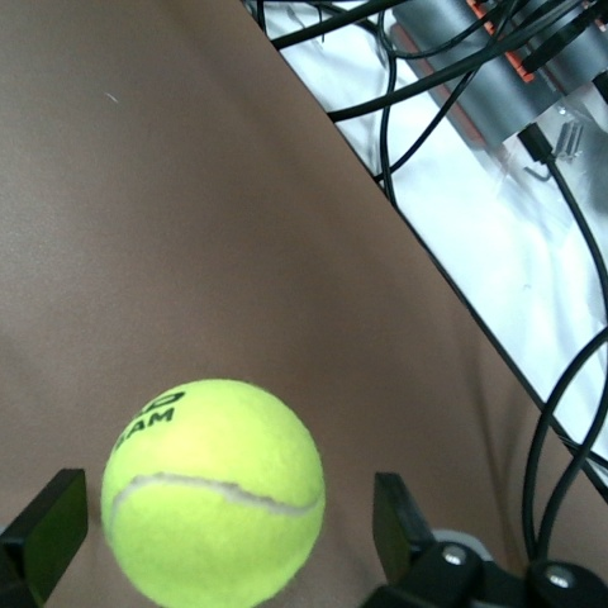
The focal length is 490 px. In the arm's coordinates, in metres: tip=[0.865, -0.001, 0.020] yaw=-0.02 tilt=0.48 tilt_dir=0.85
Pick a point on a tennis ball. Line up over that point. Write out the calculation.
Tennis ball: at (214, 494)
Where the gripper would land: (234, 484)
Offset right in the picture: about -0.017 m
Offset up in the picture: about 0.004 m
Picture right, in the arm's axes = (cos(yaw), sin(yaw)) = (cos(-0.02), sin(-0.02)) = (1.000, -0.020)
Picture up, in the arm's axes = (-sin(yaw), cos(yaw)) = (0.020, 1.000)
Move = offset right * picture right + offset up * picture up = -0.017 * (1.000, -0.020) + 0.004 * (0.020, 1.000) = (-0.017, 0.004) m
Goal = tip + move = (0.865, -0.001) + (-0.017, 0.004) = (0.848, 0.003) m
Distance to move = sqrt((-0.017)^2 + 0.004^2) = 0.017 m
Lined up before moving (within 0.02 m)? 0.017 < 0.02, so yes
